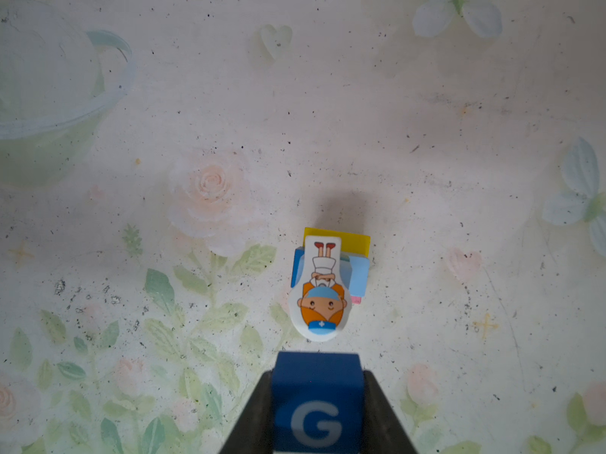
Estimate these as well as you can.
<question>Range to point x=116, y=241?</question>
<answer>~0.304 metres</answer>
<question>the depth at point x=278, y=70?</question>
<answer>~0.280 metres</answer>
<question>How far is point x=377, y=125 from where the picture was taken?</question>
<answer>~0.267 metres</answer>
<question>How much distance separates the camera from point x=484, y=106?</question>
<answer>~0.254 metres</answer>
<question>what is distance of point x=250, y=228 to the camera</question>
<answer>~0.285 metres</answer>
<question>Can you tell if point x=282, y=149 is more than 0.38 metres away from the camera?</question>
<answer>no</answer>
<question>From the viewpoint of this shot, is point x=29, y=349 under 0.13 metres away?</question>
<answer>no</answer>
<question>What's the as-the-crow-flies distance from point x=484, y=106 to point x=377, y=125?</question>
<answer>~0.109 metres</answer>
